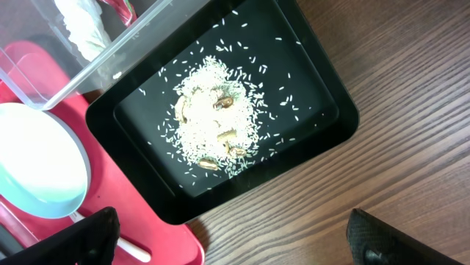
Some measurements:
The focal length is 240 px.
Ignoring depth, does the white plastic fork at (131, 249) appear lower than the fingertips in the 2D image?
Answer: yes
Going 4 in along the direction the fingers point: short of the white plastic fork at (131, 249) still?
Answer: yes
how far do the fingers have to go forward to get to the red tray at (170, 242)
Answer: about 0.194 m
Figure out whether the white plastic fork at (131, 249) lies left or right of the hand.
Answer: left
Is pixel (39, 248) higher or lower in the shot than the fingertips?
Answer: lower
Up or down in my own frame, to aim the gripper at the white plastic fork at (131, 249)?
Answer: down
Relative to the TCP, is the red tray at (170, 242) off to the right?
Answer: no
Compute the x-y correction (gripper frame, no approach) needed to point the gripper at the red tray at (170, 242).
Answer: left by 0.098 m; down by 0.240 m
